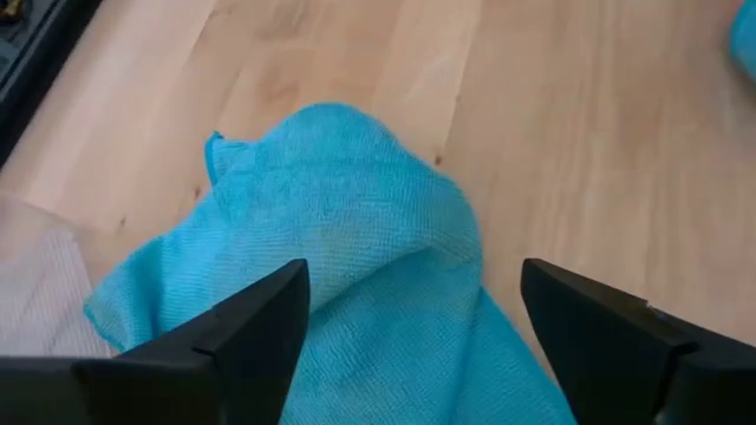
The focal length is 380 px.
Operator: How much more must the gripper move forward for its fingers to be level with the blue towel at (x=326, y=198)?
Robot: 4.5 cm
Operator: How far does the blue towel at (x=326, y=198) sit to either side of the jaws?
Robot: Left 3.1 cm
